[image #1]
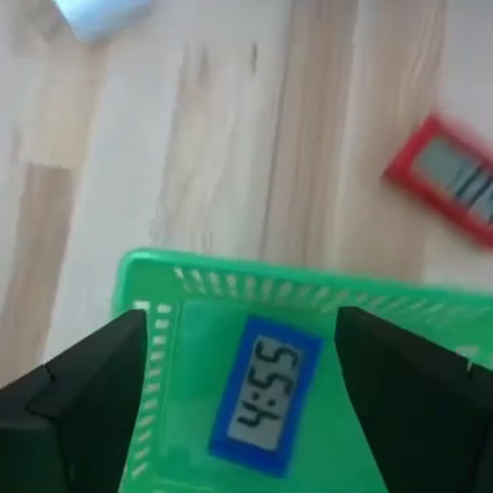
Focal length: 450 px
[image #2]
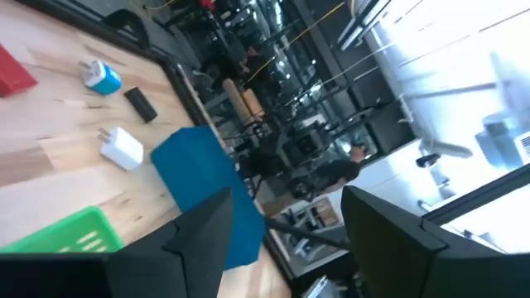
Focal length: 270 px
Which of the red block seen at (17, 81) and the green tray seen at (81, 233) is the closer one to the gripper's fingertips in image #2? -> the green tray
